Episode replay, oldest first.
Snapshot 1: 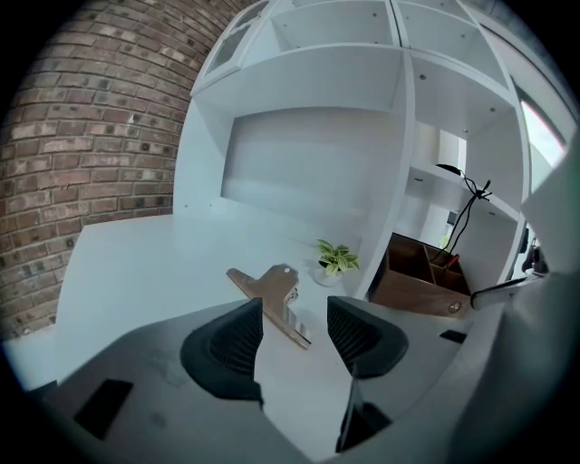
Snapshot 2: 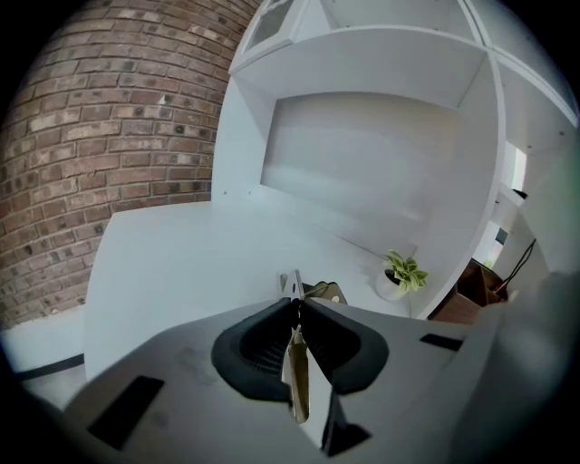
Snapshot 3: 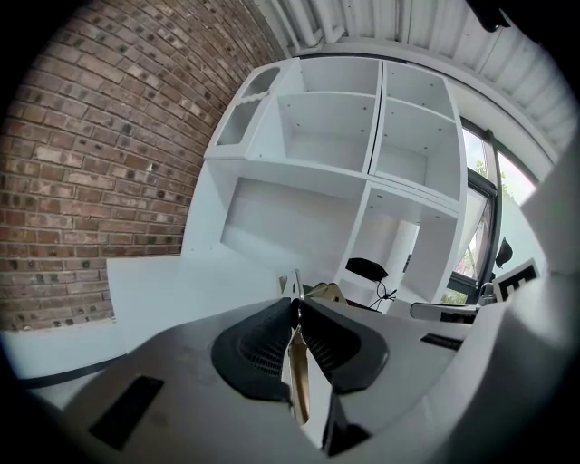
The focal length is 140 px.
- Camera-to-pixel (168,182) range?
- Approx. 0.514 m
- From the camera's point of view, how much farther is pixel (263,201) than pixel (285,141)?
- Approx. 0.193 m
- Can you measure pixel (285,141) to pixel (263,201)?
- Approx. 0.358 m
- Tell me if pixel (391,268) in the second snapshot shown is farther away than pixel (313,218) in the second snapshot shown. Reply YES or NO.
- NO
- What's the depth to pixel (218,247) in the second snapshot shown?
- Approx. 0.247 m
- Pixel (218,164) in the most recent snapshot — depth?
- Approx. 0.590 m
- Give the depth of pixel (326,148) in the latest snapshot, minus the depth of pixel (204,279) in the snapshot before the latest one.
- 0.419 m
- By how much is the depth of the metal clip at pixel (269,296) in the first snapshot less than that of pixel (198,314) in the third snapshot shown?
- 0.133 m
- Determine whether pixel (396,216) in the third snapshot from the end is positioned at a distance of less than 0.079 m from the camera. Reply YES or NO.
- NO
